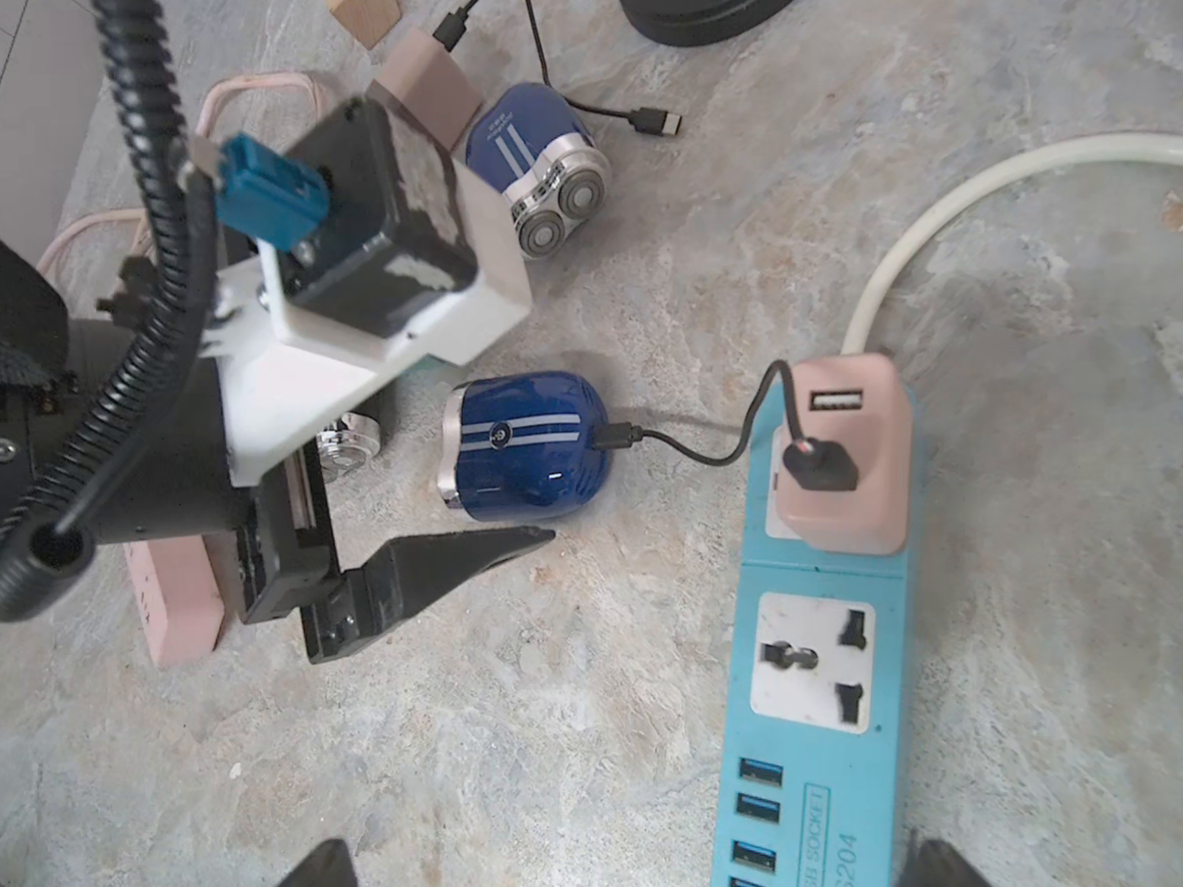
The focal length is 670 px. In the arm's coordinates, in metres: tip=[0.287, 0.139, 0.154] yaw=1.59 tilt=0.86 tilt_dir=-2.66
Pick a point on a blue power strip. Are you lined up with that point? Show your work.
Blue power strip: at (814, 784)
Where the gripper would land, going straight down: (815, 783)
Offset right in the picture: about -0.001 m
Offset up in the picture: about -0.001 m
Picture right, in the arm's axes = (cos(yaw), sin(yaw)) = (cos(1.59), sin(1.59)) = (-0.019, 1.000)
Picture up, in the arm's axes = (-sin(yaw), cos(yaw)) = (-1.000, -0.019)
Move = offset right * picture right + offset up * picture up = -0.001 * (-0.019, 1.000) + (-0.001) * (-1.000, -0.019) = (0.001, -0.001) m
New position = tip + move = (0.287, 0.139) + (0.001, -0.001) = (0.288, 0.138) m
Length of the move = sqrt(0.001^2 + (-0.001)^2) = 0.001 m
Lined up (within 0.02 m)? 0.001 < 0.02, so yes
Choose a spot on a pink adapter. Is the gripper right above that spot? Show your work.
Pink adapter: at (878, 506)
Where the gripper would land, going straight down: (815, 783)
Offset right in the picture: about 0.029 m
Offset up in the picture: about 0.061 m
Picture right, in the arm's axes = (cos(yaw), sin(yaw)) = (cos(1.59), sin(1.59)) = (-0.019, 1.000)
Picture up, in the arm's axes = (-sin(yaw), cos(yaw)) = (-1.000, -0.019)
Move = offset right * picture right + offset up * picture up = 0.029 * (-0.019, 1.000) + 0.061 * (-1.000, -0.019) = (-0.062, 0.028) m
New position = tip + move = (0.287, 0.139) + (-0.062, 0.028) = (0.225, 0.167) m
Length of the move = sqrt((-0.062)^2 + 0.028^2) = 0.068 m
Lined up (within 0.02 m)? 0.068 >= 0.02, so no
